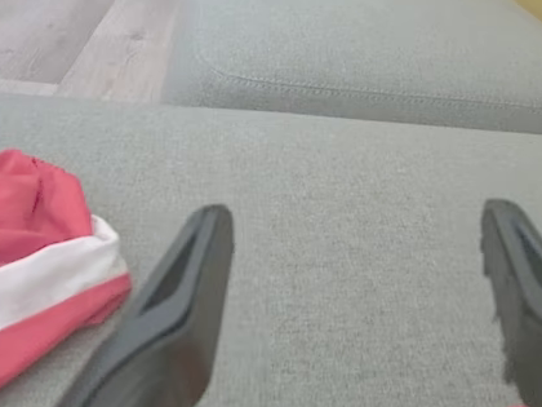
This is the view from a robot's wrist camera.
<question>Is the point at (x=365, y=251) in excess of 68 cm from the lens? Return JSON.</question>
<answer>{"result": false}</answer>
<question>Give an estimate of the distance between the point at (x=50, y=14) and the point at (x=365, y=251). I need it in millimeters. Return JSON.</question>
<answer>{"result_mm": 1560}</answer>
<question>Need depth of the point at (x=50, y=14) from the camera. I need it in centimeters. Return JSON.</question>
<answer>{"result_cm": 167.1}</answer>
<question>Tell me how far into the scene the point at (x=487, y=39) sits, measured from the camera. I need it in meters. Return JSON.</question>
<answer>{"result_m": 0.744}</answer>
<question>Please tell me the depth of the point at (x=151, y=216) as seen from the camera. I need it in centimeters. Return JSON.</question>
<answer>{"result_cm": 34.3}</answer>
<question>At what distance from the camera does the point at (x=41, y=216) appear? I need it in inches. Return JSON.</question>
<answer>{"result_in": 12.4}</answer>
